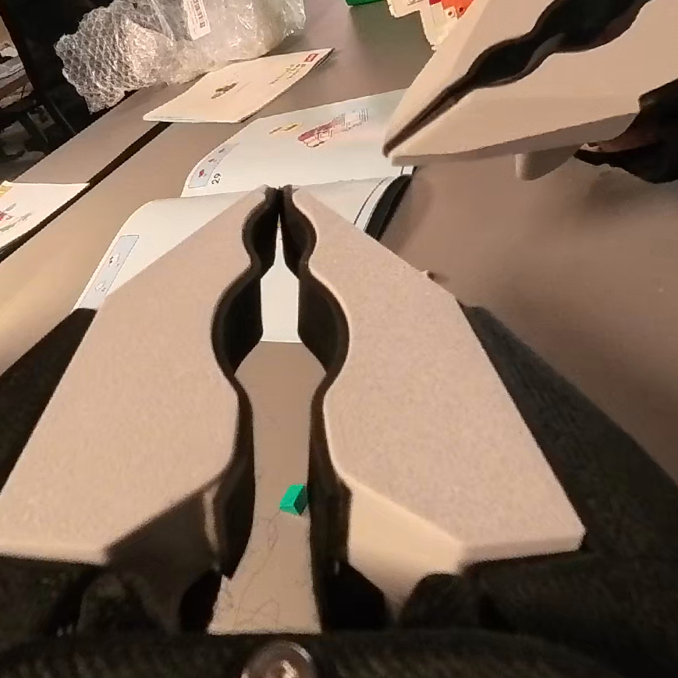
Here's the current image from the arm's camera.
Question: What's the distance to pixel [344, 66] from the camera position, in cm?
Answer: 51.7 cm

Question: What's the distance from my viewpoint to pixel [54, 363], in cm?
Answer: 8.5 cm

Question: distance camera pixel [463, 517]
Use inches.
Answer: 2.8 in

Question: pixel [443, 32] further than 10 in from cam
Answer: yes

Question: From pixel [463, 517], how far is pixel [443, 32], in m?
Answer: 0.442 m

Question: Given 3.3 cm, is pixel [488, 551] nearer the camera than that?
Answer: no

